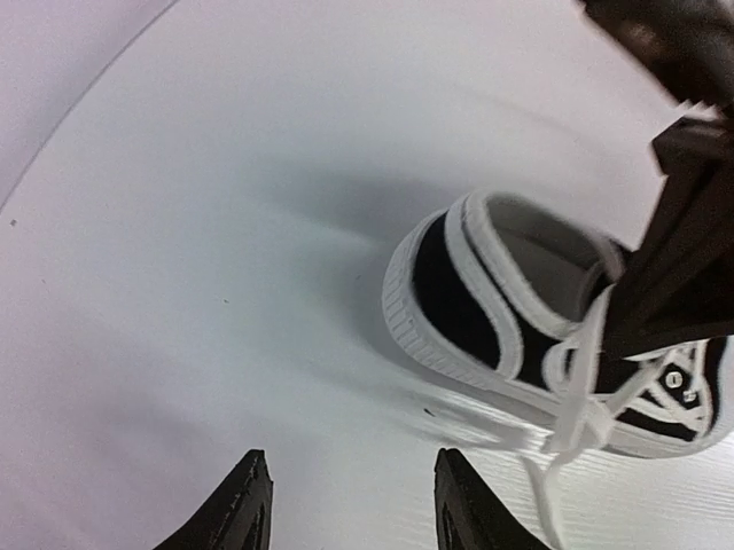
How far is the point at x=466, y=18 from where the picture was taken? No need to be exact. 0.30m.
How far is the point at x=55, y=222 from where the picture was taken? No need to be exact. 0.21m.
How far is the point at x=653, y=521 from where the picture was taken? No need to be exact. 0.15m.
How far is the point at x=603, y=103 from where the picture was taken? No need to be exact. 0.27m.
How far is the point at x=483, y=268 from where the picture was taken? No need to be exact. 0.12m.
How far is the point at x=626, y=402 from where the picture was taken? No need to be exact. 0.13m.
